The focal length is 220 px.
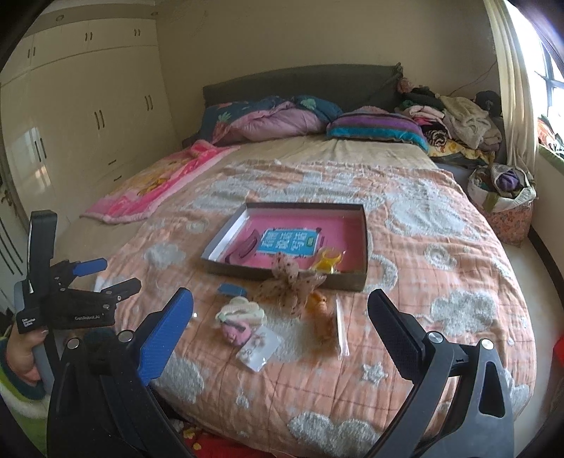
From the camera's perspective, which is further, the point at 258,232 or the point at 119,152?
the point at 119,152

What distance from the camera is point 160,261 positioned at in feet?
1.492

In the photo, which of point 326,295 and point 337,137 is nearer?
point 326,295

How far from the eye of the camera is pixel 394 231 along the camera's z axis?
43.1 centimetres

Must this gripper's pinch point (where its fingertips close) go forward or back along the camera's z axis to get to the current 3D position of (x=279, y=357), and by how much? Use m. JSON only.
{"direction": "forward", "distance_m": 0.133}

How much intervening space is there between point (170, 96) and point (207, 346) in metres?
3.243

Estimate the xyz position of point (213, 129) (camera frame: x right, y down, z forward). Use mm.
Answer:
(-485, -731, 1381)

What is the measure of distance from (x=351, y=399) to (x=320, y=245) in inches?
11.62

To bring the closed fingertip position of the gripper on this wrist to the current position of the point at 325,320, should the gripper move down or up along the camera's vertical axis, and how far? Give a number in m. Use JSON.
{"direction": "down", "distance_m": 0.091}

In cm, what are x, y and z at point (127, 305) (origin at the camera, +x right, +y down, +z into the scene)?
(-33.0, 16.0, 35.9)

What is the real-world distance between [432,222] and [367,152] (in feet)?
2.107

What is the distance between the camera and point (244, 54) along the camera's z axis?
184.9 cm

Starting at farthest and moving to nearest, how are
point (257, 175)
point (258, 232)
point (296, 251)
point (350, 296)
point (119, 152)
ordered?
point (119, 152) > point (257, 175) > point (258, 232) > point (296, 251) > point (350, 296)

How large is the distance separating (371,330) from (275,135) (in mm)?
1369

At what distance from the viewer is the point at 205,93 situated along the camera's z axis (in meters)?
2.099

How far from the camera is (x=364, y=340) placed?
0.257 meters

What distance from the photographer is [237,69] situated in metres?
1.970

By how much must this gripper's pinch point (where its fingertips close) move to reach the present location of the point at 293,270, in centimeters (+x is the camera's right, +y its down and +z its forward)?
(1.8, 2.2, 18.4)

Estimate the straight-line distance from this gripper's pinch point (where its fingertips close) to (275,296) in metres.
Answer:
0.210

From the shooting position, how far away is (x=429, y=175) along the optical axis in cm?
64.1

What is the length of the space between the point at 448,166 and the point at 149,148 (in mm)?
3190

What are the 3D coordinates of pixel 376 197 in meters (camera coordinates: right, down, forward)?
(0.273, -0.094, 0.571)

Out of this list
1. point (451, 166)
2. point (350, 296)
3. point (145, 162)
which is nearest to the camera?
point (350, 296)

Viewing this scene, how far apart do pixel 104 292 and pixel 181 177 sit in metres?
0.894

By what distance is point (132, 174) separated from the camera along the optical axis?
2.094 metres

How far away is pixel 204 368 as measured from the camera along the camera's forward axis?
10.10 inches

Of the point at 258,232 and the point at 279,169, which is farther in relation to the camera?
the point at 279,169
